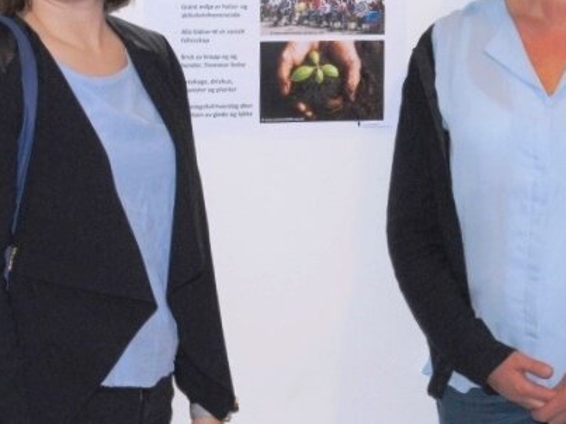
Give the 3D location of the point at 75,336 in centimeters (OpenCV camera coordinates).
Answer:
(-28, 17, 174)

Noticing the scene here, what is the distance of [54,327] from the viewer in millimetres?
1738

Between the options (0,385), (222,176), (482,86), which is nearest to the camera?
(0,385)

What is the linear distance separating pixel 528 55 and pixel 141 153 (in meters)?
0.66

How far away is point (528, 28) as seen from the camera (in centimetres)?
207

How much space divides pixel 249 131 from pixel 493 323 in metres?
0.65

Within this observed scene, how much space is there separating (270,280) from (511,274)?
610 mm

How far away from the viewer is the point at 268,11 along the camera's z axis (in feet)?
7.91

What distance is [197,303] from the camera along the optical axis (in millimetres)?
1939

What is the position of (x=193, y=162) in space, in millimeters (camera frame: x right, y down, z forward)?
(-135, -76, 1940)

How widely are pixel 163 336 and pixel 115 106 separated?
336mm

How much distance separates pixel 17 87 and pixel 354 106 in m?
0.88

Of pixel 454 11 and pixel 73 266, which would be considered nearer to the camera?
pixel 73 266

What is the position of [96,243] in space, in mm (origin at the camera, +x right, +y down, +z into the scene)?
(-251, 42, 1747)

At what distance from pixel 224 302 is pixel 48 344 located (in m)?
0.77

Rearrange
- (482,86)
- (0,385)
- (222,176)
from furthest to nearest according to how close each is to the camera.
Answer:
(222,176)
(482,86)
(0,385)

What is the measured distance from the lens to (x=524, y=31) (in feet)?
6.80

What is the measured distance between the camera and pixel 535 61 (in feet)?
6.68

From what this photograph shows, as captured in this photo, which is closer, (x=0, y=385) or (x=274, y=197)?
(x=0, y=385)

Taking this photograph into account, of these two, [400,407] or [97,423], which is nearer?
[97,423]

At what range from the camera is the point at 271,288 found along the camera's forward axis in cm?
248

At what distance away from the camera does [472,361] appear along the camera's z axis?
200 cm

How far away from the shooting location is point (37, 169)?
1.73 metres
